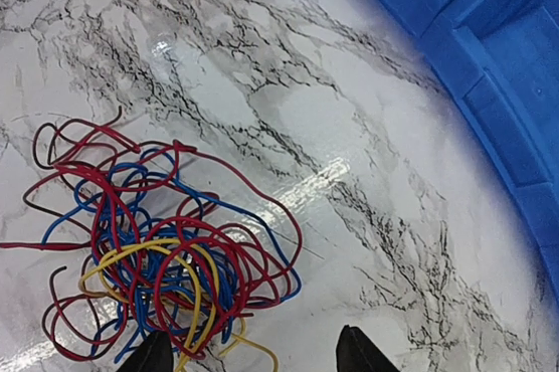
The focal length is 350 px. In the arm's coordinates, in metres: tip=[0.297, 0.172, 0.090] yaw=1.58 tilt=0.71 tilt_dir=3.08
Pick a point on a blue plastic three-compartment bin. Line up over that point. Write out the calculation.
Blue plastic three-compartment bin: at (456, 6)
Going straight down, the gripper lands at: (246, 312)
Error right in the picture ≈ 0.110 m
Error up in the picture ≈ 0.150 m
Picture right, in the arm's axes = (cos(yaw), sin(yaw)) = (cos(1.58), sin(1.58)) = (-0.009, 1.000)
Picture up, in the arm's axes = (-sin(yaw), cos(yaw)) = (-1.000, -0.009)
Move = error right · picture right + error up · picture up = 0.110 · (-0.009, 1.000) + 0.150 · (-1.000, -0.009) = (-0.151, 0.109) m
Target = tip + move = (0.297, 0.172) + (-0.151, 0.109) = (0.146, 0.281) m
Distance to move = √((-0.151)² + 0.109²) = 0.186 m
Lined up already (within 0.02 m)? 0.186 ≥ 0.02, so no
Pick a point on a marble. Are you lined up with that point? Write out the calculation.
Marble: at (237, 44)
Going straight down, the gripper lands at: (246, 312)
Error right in the picture ≈ -0.006 m
Error up in the picture ≈ 0.158 m
Picture right, in the arm's axes = (cos(yaw), sin(yaw)) = (cos(1.58), sin(1.58)) = (-0.009, 1.000)
Picture up, in the arm's axes = (-sin(yaw), cos(yaw)) = (-1.000, -0.009)
Move = error right · picture right + error up · picture up = -0.006 · (-0.009, 1.000) + 0.158 · (-1.000, -0.009) = (-0.158, -0.007) m
Target = tip + move = (0.297, 0.172) + (-0.158, -0.007) = (0.139, 0.165) m
Distance to move = √((-0.158)² + (-0.007)²) = 0.158 m
Lined up (within 0.02 m)? 0.158 ≥ 0.02, so no
